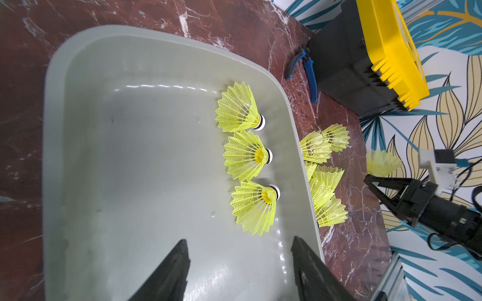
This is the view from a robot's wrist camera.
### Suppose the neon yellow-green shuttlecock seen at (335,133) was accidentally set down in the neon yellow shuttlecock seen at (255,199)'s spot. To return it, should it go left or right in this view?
Right

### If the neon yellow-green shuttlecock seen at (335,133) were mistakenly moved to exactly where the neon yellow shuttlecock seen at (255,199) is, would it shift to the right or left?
Left

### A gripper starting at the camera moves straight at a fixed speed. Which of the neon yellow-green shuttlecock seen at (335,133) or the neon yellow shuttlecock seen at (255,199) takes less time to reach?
The neon yellow shuttlecock

